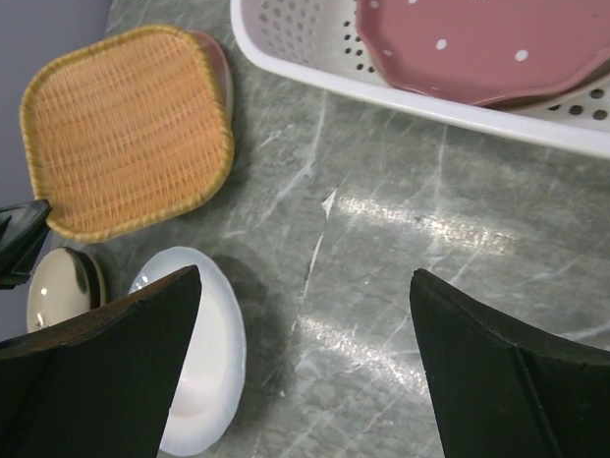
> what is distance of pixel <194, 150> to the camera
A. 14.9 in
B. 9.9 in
A. 14.9 in
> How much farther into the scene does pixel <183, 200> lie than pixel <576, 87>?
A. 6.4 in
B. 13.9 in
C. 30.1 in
A. 6.4 in
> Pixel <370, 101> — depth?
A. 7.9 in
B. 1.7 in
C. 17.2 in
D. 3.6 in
A. 7.9 in
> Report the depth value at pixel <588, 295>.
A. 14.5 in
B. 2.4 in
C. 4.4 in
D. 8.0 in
D. 8.0 in
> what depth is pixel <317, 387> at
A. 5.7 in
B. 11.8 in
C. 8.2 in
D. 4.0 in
B. 11.8 in
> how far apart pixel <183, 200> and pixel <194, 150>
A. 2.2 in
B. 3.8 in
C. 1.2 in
A. 2.2 in
